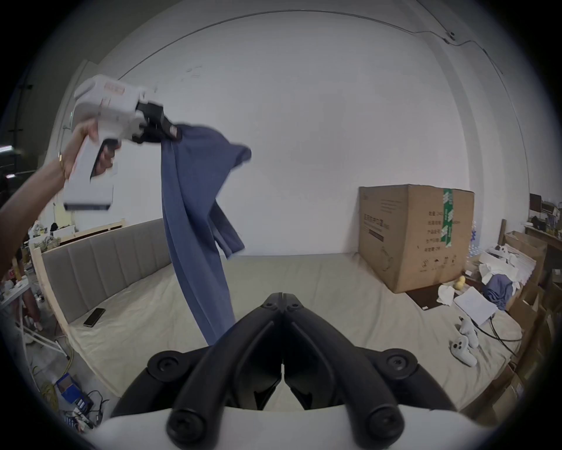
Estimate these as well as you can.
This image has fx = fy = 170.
Input: Need depth of the point at column 273, row 262 from the camera. (Unit: cm) Number only.
Output: 111.0
Input: How far away does the point at column 420, row 213 sit from the point where this was shot? (Unit: cm) Number only.
Output: 53.5
Input: Is the point at column 313, row 226 at a shallower depth than the point at column 399, row 287?
Output: no
Input: Which one is more distant from the lens: the point at column 301, row 153 or the point at column 366, row 292?
Output: point at column 301, row 153
Input: Could you work out the distance between the point at column 273, row 262 and the point at column 420, row 213? (Unit: cm) Number only.
Output: 90.2
Input: Check: the point at column 352, row 172 nearer than 71 centimeters to camera?
Output: no
Input: What distance separates the point at column 301, row 153 from the point at column 366, row 292? (Unit: cm) Number only.
Output: 97.6
